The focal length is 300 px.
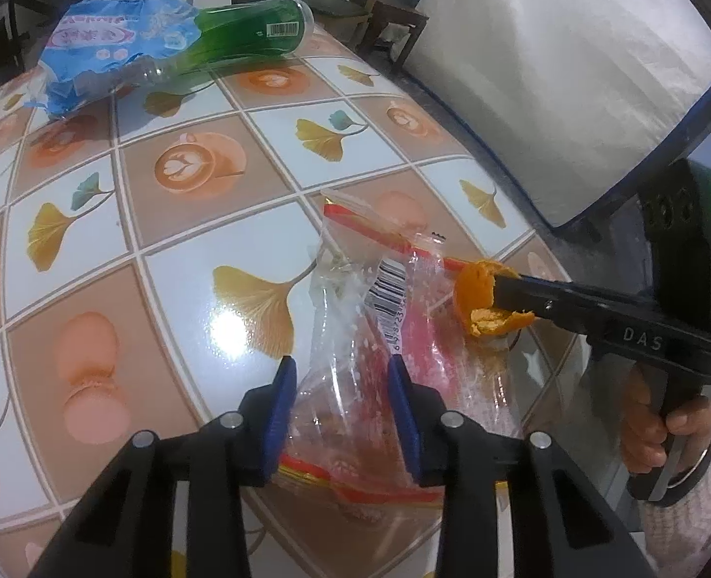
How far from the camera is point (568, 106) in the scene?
0.876 meters

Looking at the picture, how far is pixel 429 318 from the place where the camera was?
157 millimetres

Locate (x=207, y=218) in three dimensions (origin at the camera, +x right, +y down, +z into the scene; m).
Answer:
(-0.078, -0.038, 0.143)

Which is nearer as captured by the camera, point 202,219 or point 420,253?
point 202,219

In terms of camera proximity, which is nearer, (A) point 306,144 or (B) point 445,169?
(A) point 306,144

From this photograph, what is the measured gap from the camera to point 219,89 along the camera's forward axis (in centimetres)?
19.4

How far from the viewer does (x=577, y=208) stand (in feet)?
3.476

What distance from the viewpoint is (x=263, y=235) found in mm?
150

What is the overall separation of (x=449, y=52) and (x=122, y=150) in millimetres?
1676

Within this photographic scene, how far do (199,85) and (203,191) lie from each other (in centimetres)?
13.5

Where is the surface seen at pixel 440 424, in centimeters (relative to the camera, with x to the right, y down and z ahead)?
(2.4, 3.7, 7.5)

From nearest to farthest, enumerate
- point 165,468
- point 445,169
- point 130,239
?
point 165,468, point 130,239, point 445,169

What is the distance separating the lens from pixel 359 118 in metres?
0.227

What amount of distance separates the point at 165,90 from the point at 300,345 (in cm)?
24.1

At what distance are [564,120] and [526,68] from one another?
0.989 ft

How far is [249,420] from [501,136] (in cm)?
155.7

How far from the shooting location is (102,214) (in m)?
0.121

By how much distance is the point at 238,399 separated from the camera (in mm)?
114

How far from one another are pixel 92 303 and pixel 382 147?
0.220 metres

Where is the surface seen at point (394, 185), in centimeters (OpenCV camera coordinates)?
(2.8, -7.2, 20.1)

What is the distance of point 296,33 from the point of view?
0.209m

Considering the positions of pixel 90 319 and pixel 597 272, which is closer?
pixel 90 319

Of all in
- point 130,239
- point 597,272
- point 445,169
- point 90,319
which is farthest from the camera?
point 597,272
